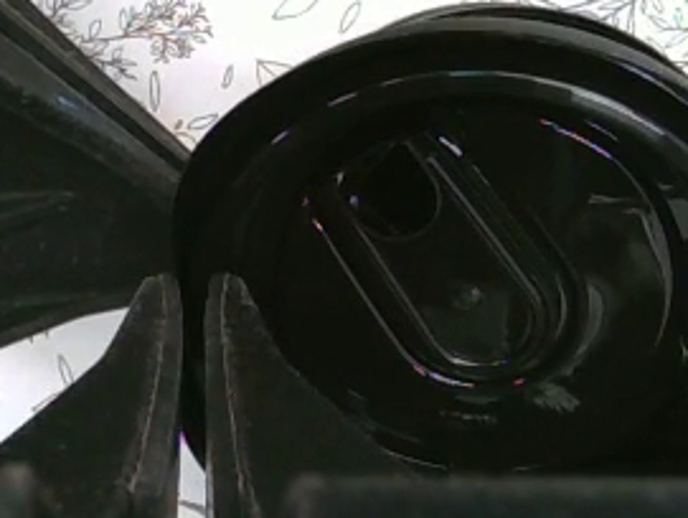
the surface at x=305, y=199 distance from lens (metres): 0.15
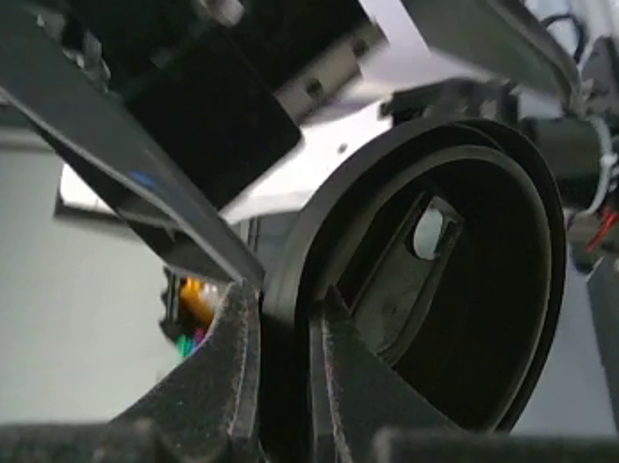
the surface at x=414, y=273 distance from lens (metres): 0.16
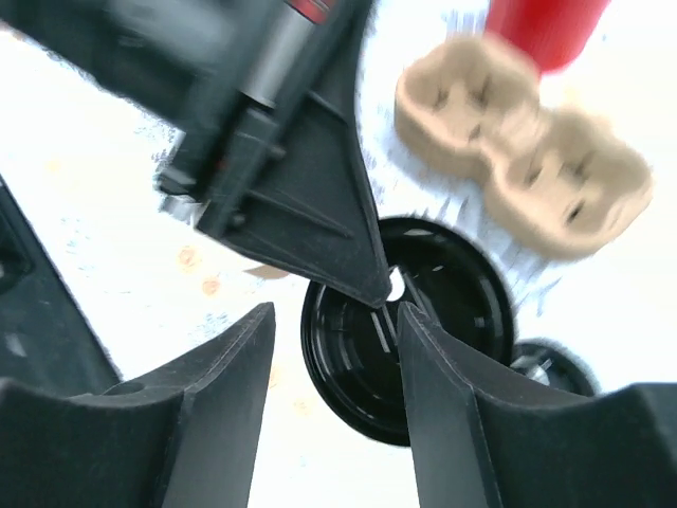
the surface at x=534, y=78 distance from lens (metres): 0.34
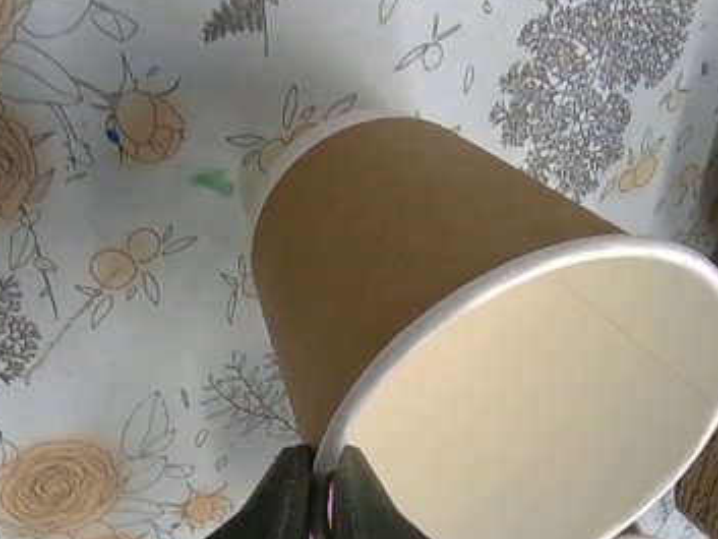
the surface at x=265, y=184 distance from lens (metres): 0.20
